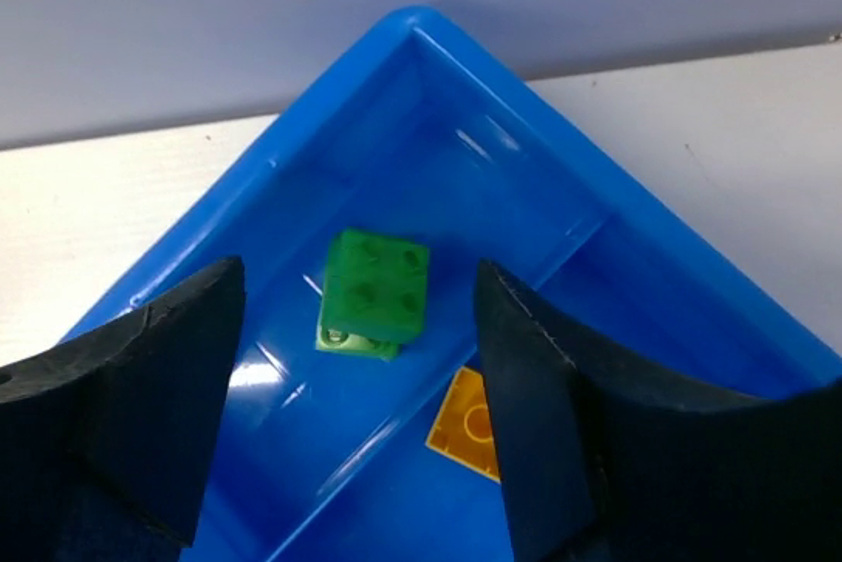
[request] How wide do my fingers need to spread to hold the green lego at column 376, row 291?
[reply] 3.8 cm.
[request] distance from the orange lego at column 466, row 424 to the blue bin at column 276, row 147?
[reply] 12.1 cm.
